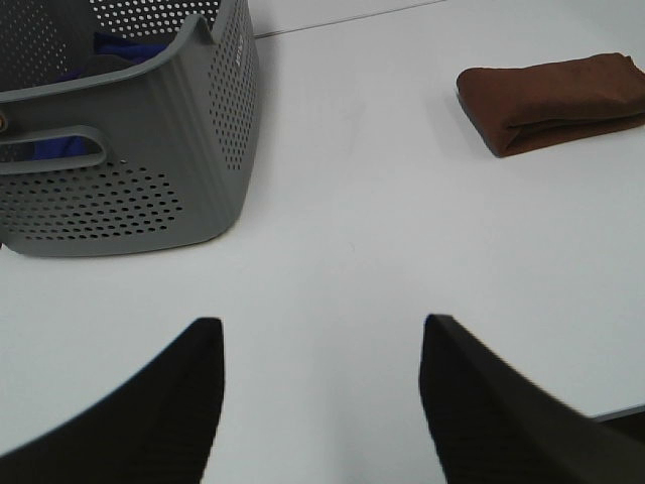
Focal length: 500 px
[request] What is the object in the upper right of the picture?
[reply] It is a folded brown cloth.
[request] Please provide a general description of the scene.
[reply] The scene shows a plain white surface with a grey perforated container holding blue material and a folded brown cloth resting nearby. Dark gripper fingers extend into view from the lower edge.
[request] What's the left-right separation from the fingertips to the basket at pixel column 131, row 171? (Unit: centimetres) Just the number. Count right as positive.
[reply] -14.1
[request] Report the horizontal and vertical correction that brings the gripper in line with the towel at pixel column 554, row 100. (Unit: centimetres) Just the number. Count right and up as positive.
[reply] [22.6, 1.0]
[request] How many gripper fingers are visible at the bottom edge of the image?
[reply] Two gripper fingers are visible.
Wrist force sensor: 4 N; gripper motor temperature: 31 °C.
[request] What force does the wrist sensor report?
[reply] The wrist sensor reports a force of 4 N.
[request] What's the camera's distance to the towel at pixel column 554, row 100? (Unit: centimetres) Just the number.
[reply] 47.3
